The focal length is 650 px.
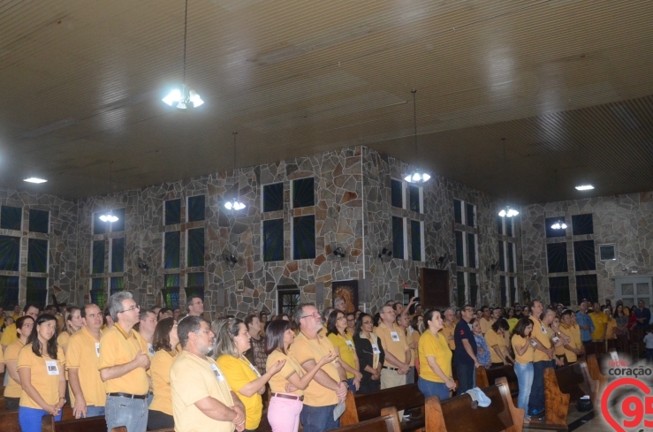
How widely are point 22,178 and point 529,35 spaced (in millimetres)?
13634

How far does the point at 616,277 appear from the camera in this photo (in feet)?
67.9

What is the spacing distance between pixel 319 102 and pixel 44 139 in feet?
20.0

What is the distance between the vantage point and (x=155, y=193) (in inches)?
735

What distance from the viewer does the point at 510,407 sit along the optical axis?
284 inches

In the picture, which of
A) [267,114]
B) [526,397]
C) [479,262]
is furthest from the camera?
[479,262]

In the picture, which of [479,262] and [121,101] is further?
[479,262]

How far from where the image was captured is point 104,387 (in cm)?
538

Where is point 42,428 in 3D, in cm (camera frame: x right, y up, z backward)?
(-205, -153, -463)

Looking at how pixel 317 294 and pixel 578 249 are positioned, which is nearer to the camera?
pixel 317 294

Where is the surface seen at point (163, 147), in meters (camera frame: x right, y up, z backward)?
(-3.64, 1.54, -14.39)

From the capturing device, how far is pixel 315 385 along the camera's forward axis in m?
5.37

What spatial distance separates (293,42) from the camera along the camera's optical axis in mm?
9011

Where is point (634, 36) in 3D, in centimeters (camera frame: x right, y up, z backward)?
(426, 248, -909)

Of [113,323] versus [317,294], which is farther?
[317,294]

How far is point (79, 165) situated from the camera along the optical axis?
15.9 meters

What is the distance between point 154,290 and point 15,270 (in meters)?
4.00

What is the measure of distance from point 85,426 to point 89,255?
15.8m

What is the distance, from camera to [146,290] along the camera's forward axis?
60.1 feet

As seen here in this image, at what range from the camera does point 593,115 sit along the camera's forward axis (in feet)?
42.8

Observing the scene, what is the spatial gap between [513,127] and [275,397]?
1013cm

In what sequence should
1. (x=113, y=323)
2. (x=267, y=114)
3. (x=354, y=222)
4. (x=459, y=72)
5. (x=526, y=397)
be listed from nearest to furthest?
(x=113, y=323)
(x=526, y=397)
(x=459, y=72)
(x=267, y=114)
(x=354, y=222)

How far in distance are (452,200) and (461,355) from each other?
10.2 m
